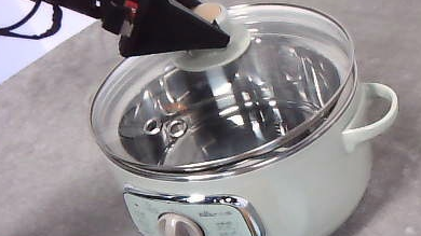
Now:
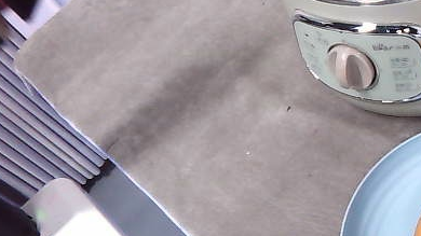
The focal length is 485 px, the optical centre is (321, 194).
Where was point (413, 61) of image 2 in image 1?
[237, 224]
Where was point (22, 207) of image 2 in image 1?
out of view
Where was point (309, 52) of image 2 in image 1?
[140, 219]
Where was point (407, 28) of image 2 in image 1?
[228, 198]
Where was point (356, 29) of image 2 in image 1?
[183, 200]
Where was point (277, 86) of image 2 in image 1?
out of view
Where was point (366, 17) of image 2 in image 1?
[191, 190]
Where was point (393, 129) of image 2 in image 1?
out of view
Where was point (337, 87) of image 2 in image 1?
out of view
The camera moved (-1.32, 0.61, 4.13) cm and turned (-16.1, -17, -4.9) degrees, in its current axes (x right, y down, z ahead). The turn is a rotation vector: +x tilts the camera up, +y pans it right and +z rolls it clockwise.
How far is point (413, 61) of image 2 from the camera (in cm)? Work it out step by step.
Match in image 1: (237, 224)
Lens distortion: small
Without the rotation = (237, 224) rotated by (16.1, 17, 4.9) degrees = (386, 84)
Disparity in x = 386 - 413 = -27 px
Pixels from centre = 386 - 321 = 65 px
Depth = (focal length · move right - pixels from centre · move ahead) / disparity = (485 · (-1.32) - 65 · 4.13) / (-27) = (-640.2 - 268.45) / (-27) = -908.65 / (-27) = 33.7 cm
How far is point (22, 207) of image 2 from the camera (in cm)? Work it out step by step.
Match in image 1: out of view, so can't triangulate
Estimated depth ≈ 53.1 cm
